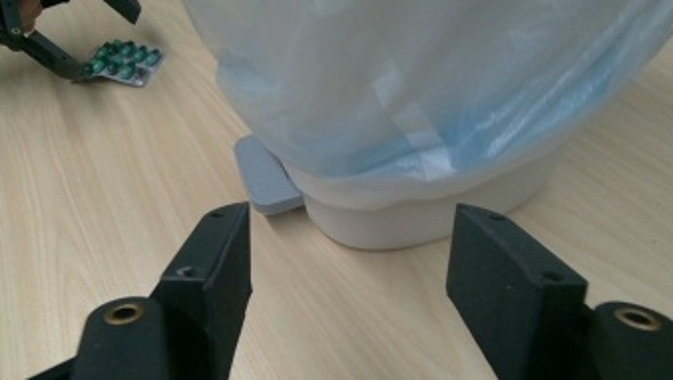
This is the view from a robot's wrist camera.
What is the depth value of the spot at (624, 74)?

18.4 cm

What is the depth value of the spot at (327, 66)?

15.9 cm

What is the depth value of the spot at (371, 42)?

15.1 cm

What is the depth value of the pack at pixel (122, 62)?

40.6 cm

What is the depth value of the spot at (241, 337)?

24.3 cm

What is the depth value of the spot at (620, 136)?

32.9 cm

